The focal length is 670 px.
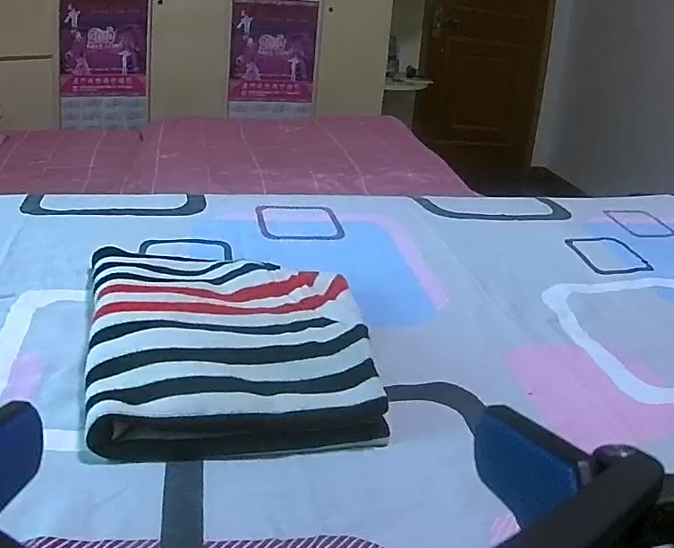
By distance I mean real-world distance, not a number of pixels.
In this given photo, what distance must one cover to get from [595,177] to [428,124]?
3.142 feet

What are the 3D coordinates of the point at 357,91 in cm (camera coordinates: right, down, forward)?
(10.2, -82.1, 293.1)

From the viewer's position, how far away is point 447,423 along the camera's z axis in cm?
49.8

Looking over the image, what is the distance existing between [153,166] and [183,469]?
1.453m

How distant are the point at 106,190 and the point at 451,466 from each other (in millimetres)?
1378

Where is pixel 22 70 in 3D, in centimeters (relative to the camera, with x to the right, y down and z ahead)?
(-129.5, -84.9, 244.9)

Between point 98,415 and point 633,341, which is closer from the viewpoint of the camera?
point 98,415

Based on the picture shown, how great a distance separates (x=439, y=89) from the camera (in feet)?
11.282

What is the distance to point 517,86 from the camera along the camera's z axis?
3578mm

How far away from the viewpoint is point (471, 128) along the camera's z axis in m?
3.593

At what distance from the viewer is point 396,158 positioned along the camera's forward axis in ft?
6.553

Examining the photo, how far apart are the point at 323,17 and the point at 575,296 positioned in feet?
7.716

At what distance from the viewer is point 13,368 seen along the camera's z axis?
46.9cm

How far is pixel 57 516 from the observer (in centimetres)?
34.6

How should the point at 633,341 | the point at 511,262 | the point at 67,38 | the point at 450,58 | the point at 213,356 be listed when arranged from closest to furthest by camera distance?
the point at 213,356
the point at 633,341
the point at 511,262
the point at 67,38
the point at 450,58

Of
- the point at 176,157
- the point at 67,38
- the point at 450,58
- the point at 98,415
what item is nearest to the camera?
the point at 98,415

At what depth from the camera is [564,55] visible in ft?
11.596

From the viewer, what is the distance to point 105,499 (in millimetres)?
367

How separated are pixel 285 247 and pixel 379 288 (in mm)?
126

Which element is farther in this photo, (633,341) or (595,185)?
(595,185)

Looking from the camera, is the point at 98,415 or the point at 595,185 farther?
the point at 595,185

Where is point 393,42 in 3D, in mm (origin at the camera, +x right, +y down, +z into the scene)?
(301, -1162, 3212)

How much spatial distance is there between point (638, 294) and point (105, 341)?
584 millimetres
